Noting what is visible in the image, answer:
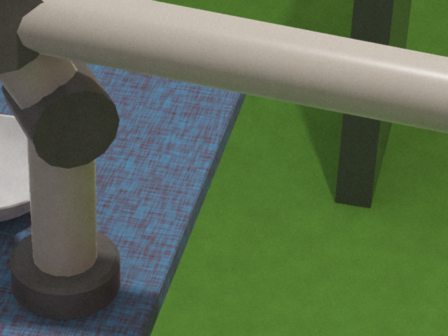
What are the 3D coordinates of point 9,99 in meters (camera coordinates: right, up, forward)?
(-0.175, 0.056, 1.280)

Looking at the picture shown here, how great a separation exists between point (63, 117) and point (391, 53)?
0.265m

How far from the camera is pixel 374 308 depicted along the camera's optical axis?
110.62 inches

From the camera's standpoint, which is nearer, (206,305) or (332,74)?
(332,74)

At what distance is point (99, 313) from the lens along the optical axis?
53.80 inches

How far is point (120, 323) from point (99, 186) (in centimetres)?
19.8

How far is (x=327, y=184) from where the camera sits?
10.188 feet

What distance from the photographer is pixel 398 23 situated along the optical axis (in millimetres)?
2985

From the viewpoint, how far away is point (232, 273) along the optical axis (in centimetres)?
287.5

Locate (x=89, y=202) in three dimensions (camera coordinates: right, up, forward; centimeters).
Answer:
(-11.3, -2.9, 132.0)

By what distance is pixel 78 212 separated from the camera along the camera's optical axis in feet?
4.315

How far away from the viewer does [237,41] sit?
3.814ft

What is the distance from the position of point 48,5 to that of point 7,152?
0.383 meters

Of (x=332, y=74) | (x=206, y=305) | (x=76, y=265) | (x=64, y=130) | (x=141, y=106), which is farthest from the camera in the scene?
(x=206, y=305)

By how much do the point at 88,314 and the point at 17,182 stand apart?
203 mm

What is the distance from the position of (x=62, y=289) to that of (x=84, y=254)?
0.035m

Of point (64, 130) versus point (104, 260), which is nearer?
point (64, 130)

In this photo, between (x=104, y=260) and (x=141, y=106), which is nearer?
(x=104, y=260)

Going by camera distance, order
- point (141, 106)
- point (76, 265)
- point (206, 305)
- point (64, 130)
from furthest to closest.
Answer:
point (206, 305)
point (141, 106)
point (76, 265)
point (64, 130)

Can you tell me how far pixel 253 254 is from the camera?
2921 mm

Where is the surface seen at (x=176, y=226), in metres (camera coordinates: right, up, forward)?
(-0.045, -0.055, 1.468)

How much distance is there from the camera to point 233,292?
9.293 feet

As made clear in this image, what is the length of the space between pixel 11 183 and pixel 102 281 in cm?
19.9
